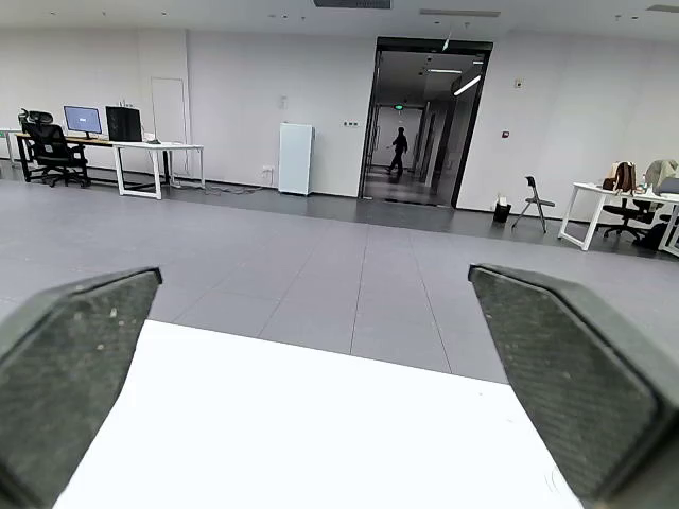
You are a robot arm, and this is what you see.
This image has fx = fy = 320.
- Is the spot at pixel (425, 385) or the spot at pixel (61, 390) the nearer one? Reply in plain English.
- The nearer to the camera, of the spot at pixel (425, 385) and the spot at pixel (61, 390), is the spot at pixel (61, 390).
- I'm wondering how far the spot at pixel (65, 379) is from the spot at pixel (183, 487). Give it in m. Reply in plain English.
- The straight-line distance between the spot at pixel (183, 487) and the spot at pixel (65, 379) is 0.280 m.
- Give the 3D distance separating the spot at pixel (61, 390) and the spot at pixel (270, 471). Give it in m. Reply in plain English.
- From the spot at pixel (61, 390) to the spot at pixel (270, 471) it is 0.284 m.
- What's the camera's distance to the spot at pixel (347, 463)? Give it in m. Reply in plain English.
- Relative to the camera, the spot at pixel (347, 463) sits at a depth of 0.308 m.
- Determine whether the spot at pixel (372, 444) is positioned farther from the camera than the spot at pixel (65, 379).
- Yes.
- how far away is the spot at pixel (270, 471) from the camera in this shot
Give it in m. Reply in plain English.
- From the viewpoint of this photo, the spot at pixel (270, 471) is 0.295 m away.
- Let me know the depth of the spot at pixel (183, 487). Give it in m. Reply in plain English.
- In this image, the depth of the spot at pixel (183, 487) is roughly 0.276 m.
